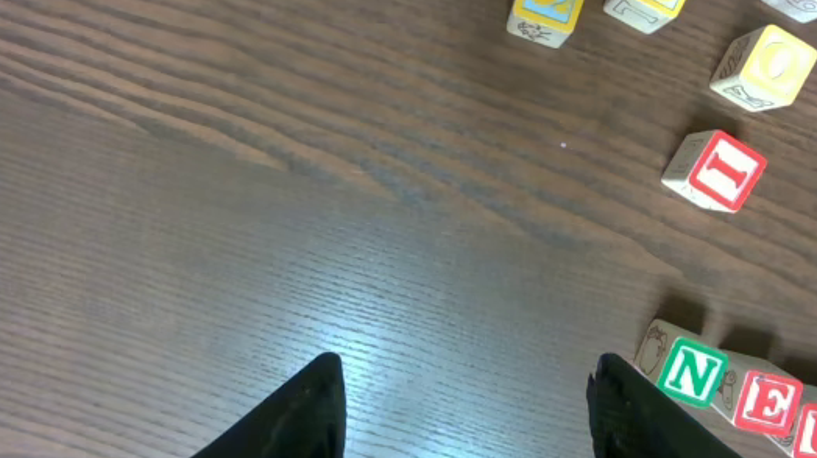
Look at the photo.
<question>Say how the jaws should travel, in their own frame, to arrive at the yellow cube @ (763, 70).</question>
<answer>You'd move 14.3 centimeters right, 2.4 centimeters up and 17.3 centimeters forward.</answer>
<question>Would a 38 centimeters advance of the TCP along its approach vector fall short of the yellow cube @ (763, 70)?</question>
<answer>no</answer>
